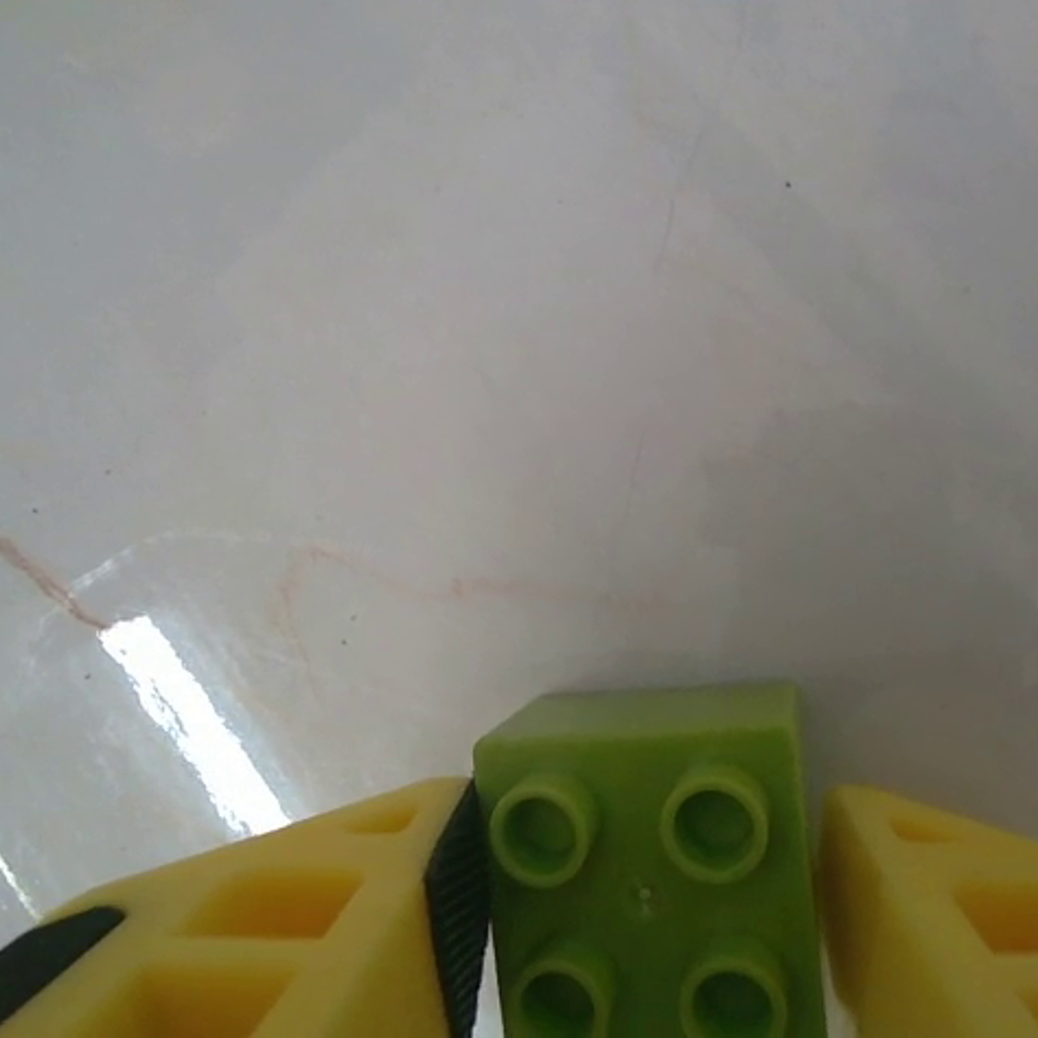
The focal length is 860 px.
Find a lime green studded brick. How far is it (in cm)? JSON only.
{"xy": [651, 863], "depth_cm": 8.1}
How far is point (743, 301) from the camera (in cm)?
9.5
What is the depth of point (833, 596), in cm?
9.4
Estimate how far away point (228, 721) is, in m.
0.11
